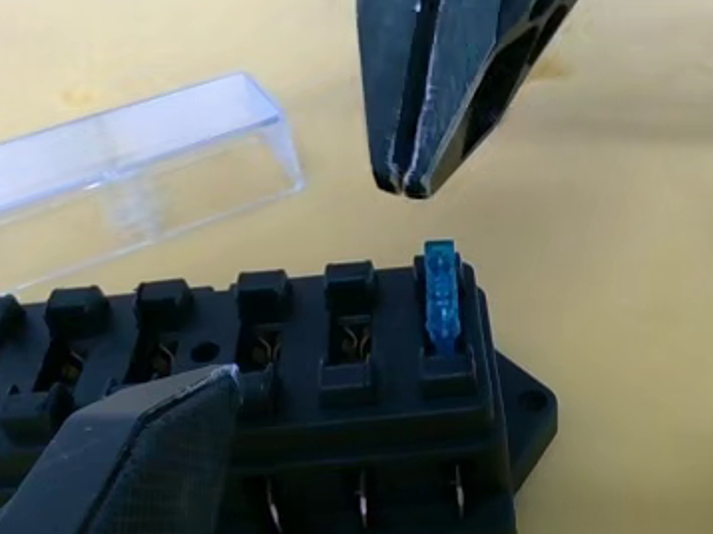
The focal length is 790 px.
Find the depth of the black fuse box at (x=365, y=435).
Answer:
around 115 mm
Is the camera more than 80 mm away from point (x=96, y=347)? (Y/N)
Answer:
Y
need distance the black fuse box at (x=365, y=435) to point (x=62, y=449)
Answer:
around 51 mm
Roughly how far is point (x=82, y=317) from point (x=90, y=80) in the actual scene?
Answer:
around 180 mm
